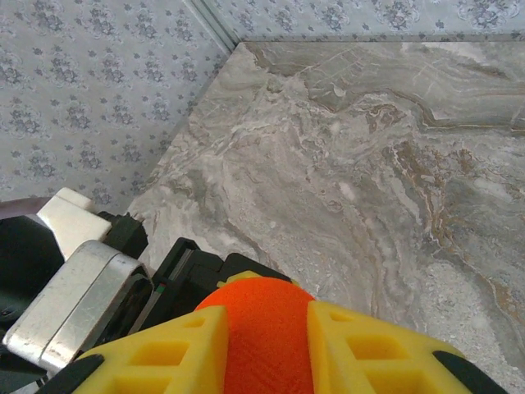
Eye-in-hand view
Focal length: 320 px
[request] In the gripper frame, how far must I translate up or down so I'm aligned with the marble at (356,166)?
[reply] Down 7.4 cm.
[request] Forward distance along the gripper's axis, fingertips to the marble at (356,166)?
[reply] 33.8 cm.
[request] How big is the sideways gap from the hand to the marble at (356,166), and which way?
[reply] Right 12.5 cm.
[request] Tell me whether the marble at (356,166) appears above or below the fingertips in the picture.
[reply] Above.
